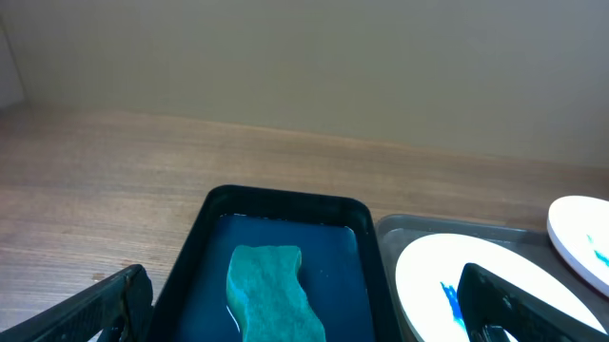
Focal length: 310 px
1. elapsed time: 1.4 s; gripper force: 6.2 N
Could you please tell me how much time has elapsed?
The elapsed time is 1.4 s.
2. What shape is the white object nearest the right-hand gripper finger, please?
Round, like a disc
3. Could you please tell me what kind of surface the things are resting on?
A brown, wood-look surface
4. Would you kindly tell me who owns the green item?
The photo can't show that.
5. In the actual world, the spot seen at 277,294 is how far from the container seen at 214,275? Tell me briefly.
Approximately 7.9 centimetres.
